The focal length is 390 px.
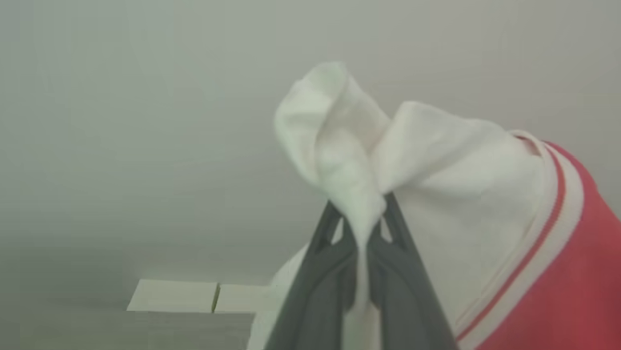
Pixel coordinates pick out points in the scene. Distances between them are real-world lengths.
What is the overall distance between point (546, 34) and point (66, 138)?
41.1 centimetres

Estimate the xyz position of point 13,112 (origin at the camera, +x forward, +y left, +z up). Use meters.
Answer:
(0.374, 0.257, 0.055)

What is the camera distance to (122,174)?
399 mm

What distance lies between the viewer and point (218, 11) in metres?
0.287

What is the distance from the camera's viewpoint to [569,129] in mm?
297

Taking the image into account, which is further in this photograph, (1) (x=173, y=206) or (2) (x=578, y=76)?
(1) (x=173, y=206)

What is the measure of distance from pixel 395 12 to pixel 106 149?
284 mm

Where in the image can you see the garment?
(587,303)

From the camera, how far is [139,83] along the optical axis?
0.335m

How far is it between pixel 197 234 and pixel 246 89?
18.2cm

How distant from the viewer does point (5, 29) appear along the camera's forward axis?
0.323 m

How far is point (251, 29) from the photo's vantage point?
0.291 meters

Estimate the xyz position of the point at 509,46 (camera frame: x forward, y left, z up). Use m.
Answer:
(0.264, -0.144, 0.095)

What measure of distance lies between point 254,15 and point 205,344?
0.217m

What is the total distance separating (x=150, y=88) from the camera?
0.336m

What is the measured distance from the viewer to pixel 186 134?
0.359m

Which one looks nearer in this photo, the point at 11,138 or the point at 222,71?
the point at 222,71

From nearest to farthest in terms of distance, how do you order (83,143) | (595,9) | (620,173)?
1. (595,9)
2. (620,173)
3. (83,143)
